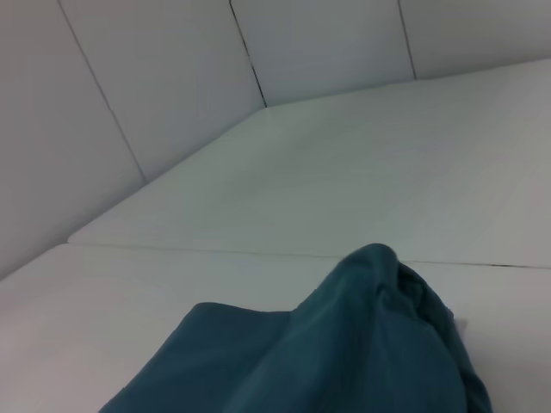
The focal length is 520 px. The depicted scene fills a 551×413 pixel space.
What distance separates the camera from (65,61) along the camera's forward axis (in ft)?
2.976

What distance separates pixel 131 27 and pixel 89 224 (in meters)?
0.390

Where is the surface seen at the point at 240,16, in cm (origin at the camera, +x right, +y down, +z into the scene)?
(-9.1, -43.5, 118.8)

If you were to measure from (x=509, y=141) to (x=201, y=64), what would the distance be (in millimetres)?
712

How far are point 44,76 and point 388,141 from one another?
0.577 meters

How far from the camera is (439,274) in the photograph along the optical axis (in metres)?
0.434

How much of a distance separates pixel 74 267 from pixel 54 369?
0.257m

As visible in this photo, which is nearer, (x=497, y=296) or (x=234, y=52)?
(x=497, y=296)

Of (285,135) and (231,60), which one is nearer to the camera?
(285,135)

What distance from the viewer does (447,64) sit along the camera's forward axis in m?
0.964

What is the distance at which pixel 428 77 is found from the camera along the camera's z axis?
99.6cm

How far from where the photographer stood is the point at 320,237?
1.857 feet

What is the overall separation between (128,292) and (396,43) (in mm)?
695

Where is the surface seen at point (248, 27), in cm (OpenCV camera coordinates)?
(-7.3, -41.2, 118.8)

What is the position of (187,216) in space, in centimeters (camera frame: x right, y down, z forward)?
(-13.9, 1.1, 77.5)

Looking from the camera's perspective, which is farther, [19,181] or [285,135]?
[285,135]

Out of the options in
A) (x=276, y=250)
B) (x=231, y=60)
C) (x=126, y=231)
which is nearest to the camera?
(x=276, y=250)

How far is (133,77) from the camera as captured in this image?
1.008 meters

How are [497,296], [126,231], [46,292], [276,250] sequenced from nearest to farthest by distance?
[497,296] → [276,250] → [46,292] → [126,231]

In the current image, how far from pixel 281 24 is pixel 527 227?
0.823m

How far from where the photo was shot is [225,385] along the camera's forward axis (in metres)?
0.349

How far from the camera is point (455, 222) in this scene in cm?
49.9

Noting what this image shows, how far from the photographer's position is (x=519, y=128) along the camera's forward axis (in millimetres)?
644
